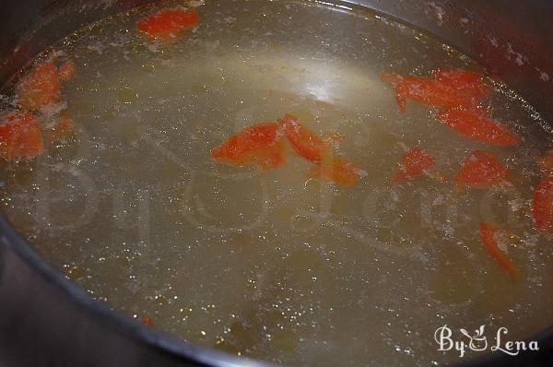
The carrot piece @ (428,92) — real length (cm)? ~4.2 cm
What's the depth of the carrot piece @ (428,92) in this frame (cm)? ~46.0 cm
